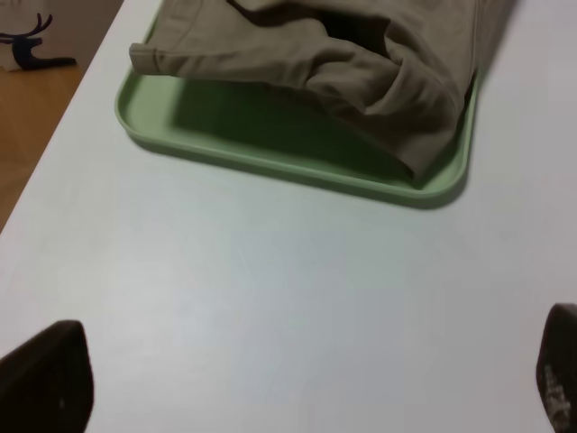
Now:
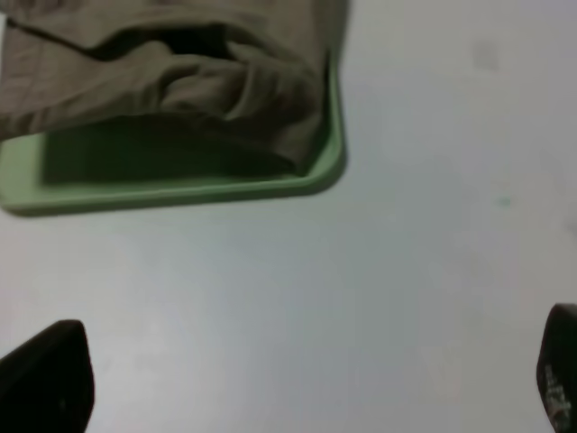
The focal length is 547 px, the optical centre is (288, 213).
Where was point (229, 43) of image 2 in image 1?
[386, 39]
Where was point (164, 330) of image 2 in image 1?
[245, 295]
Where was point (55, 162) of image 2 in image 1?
[187, 109]
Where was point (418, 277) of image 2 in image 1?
[507, 323]
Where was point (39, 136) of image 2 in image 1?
[178, 80]
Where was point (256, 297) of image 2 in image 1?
[339, 291]
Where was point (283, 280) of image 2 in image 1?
[369, 283]
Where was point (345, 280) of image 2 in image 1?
[431, 302]
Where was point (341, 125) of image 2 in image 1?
[468, 148]
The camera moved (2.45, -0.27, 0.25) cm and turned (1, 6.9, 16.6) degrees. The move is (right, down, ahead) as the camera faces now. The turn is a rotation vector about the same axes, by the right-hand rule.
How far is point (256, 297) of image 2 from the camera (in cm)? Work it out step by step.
Match in image 1: (339, 291)
Lens distortion: small
Corrected for the turn = (339, 291) rotated by (-1, -6.9, -16.6) degrees = (295, 292)
Parallax in x = 295 - 256 = 39 px
Pixels from centre = 295 - 288 = 7 px
Depth = (focal length · move right - pixels from centre · move ahead) / parallax = (547 · 2.45 - 7 · 0.25) / 39 = (1340.15 - 1.75) / 39 = 1338.4 / 39 = 34.3 cm
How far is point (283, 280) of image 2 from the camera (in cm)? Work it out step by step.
Match in image 1: (369, 283)
Lens distortion: small
Corrected for the turn = (369, 283) rotated by (-1, -6.9, -16.6) degrees = (321, 275)
Parallax in x = 321 - 283 = 38 px
Pixels from centre = 321 - 288 = 33 px
Depth = (focal length · move right - pixels from centre · move ahead) / parallax = (547 · 2.45 - 33 · 0.25) / 38 = (1340.15 - 8.25) / 38 = 1331.9 / 38 = 35.1 cm
